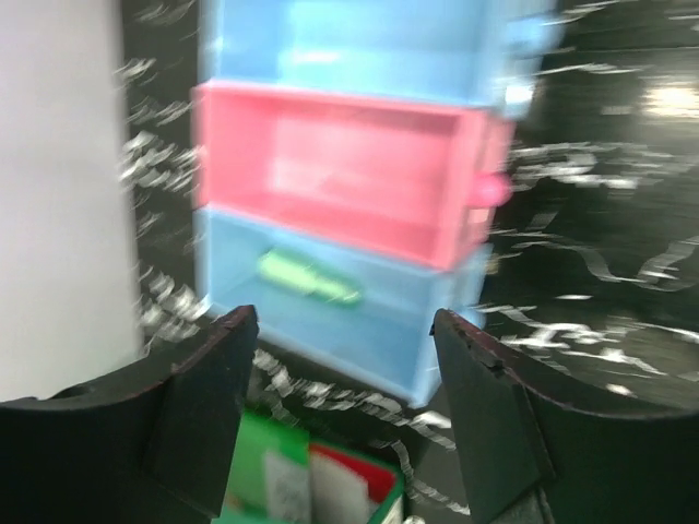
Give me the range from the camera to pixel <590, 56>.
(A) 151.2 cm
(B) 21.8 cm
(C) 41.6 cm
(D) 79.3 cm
(B)
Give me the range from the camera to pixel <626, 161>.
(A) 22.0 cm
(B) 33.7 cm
(A)
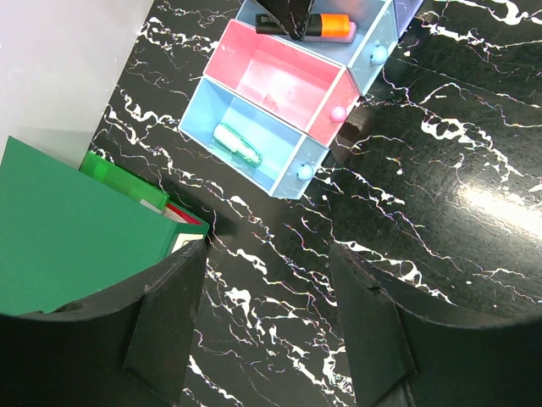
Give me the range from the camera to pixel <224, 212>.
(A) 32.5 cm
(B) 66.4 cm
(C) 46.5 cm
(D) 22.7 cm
(C)
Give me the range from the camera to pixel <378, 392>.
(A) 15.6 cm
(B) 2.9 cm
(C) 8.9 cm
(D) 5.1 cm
(C)
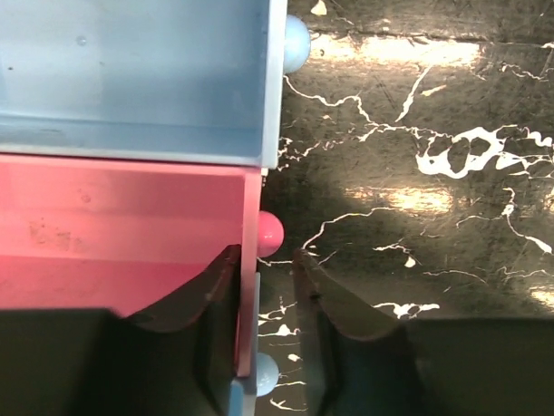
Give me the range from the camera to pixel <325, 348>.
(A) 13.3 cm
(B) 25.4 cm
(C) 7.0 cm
(C)
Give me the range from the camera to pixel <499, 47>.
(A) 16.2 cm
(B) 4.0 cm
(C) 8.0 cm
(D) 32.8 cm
(A)
